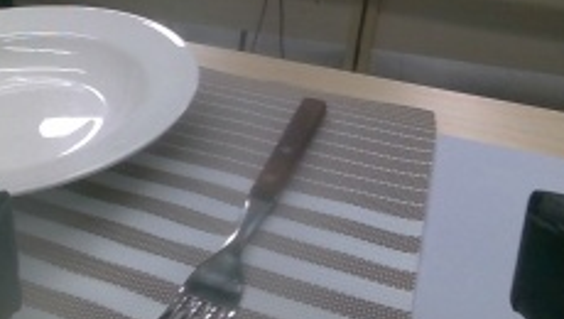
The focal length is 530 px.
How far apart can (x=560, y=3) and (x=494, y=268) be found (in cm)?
122.9

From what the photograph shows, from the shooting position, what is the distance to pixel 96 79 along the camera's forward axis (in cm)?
32.1

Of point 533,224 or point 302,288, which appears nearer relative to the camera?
point 533,224

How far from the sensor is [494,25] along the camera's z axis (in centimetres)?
134.0

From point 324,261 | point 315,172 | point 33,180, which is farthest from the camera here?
point 315,172

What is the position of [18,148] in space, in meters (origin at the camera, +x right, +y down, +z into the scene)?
(-0.140, -0.006, 0.268)

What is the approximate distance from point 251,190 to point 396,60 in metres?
1.252

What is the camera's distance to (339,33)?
4.719ft

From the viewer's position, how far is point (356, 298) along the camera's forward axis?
0.708 ft

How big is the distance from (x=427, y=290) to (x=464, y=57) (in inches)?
50.14

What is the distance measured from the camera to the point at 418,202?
0.269 metres

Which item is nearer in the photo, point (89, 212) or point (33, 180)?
point (33, 180)

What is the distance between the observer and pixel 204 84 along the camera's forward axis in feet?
1.157

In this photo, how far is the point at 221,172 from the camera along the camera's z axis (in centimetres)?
27.6

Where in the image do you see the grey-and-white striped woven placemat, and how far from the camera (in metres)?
(337, 251), 0.236 metres

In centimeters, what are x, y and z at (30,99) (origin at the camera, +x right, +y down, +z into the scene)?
(-15.3, -3.7, 31.0)

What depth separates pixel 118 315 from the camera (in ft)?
0.644

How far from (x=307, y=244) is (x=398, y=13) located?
49.03 inches
